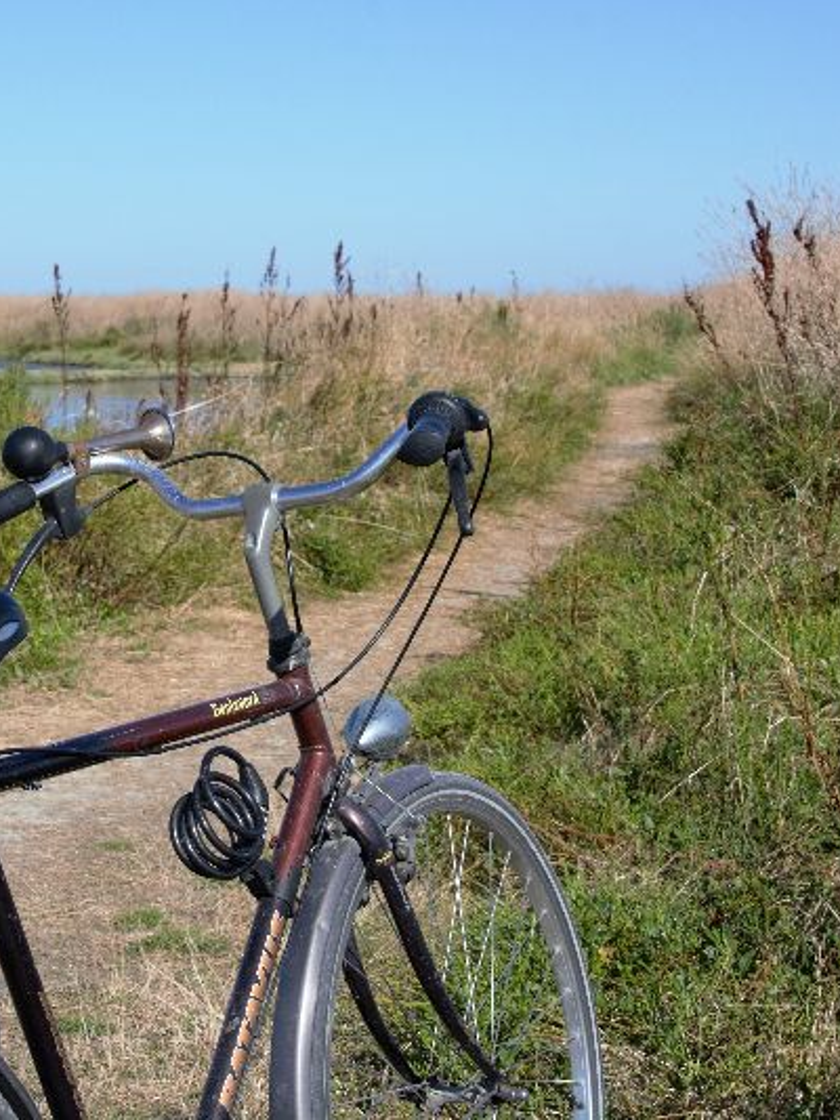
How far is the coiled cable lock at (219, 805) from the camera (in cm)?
217.0
